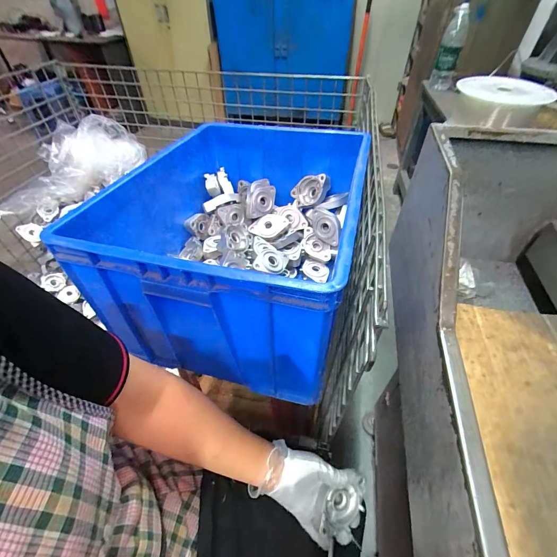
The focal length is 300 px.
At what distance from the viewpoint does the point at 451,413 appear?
0.872ft

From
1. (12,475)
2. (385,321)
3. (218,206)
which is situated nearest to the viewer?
(12,475)

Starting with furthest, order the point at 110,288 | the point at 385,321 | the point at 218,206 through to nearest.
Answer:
the point at 218,206 > the point at 110,288 > the point at 385,321

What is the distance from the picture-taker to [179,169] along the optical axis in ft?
2.270

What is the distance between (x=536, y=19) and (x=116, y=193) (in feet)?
7.263

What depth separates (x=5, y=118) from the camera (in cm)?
104.7

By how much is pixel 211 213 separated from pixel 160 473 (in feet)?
1.794

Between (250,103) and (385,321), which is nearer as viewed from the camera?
(385,321)

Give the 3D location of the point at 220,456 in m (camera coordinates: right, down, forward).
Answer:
(-0.076, 0.233, 0.390)

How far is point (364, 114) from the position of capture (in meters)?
1.009

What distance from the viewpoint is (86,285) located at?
0.456 metres

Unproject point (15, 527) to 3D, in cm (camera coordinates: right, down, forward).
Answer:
(-14.6, 13.8, 16.5)

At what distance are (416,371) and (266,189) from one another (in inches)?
21.72

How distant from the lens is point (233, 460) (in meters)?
0.397

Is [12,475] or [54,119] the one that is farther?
[54,119]

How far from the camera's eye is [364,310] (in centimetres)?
35.3

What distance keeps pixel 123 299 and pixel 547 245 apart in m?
0.703

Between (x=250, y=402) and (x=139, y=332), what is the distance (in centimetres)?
60.8

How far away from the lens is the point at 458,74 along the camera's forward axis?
1.580m

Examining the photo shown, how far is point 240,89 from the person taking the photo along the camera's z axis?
41.40 inches

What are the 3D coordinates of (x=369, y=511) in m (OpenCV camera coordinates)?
(0.277, 0.709, 0.909)

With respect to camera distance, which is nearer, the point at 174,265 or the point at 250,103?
the point at 174,265

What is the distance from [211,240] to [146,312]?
0.311m
